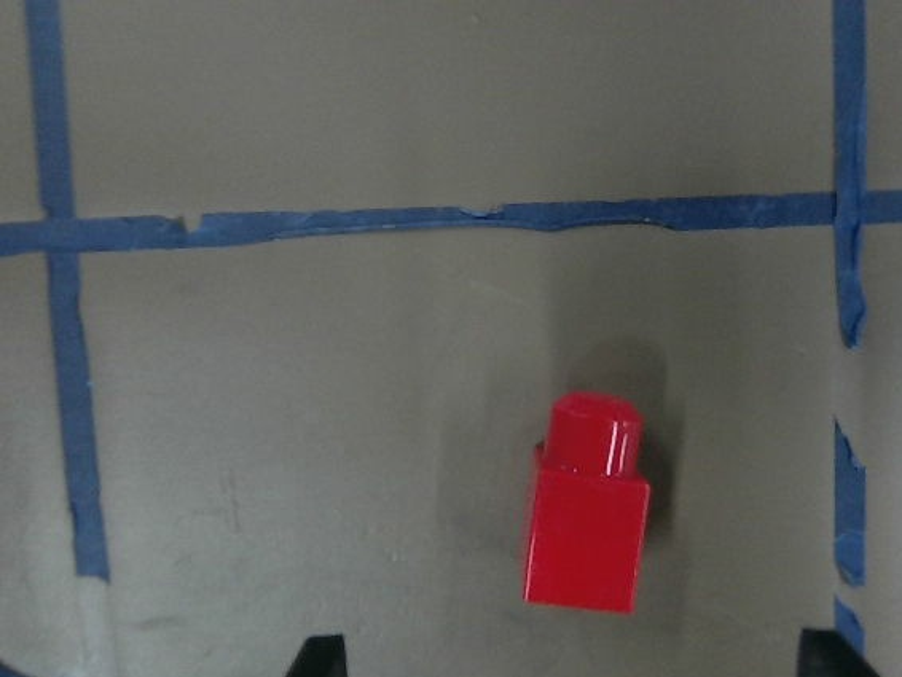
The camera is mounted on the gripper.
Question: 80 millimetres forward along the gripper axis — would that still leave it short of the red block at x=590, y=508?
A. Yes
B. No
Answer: B.

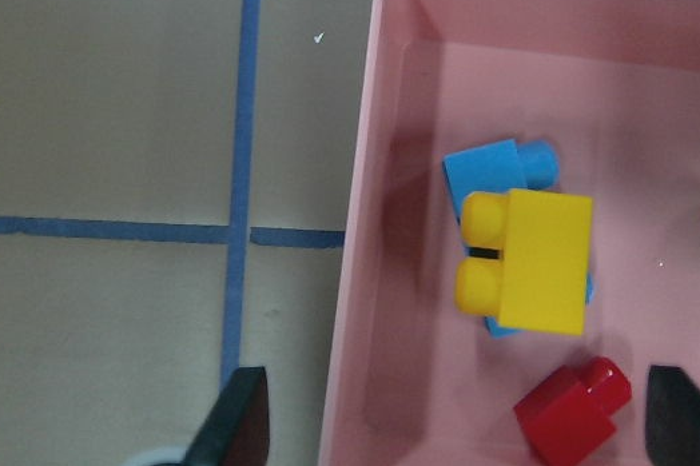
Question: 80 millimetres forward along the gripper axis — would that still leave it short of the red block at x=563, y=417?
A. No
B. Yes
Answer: B.

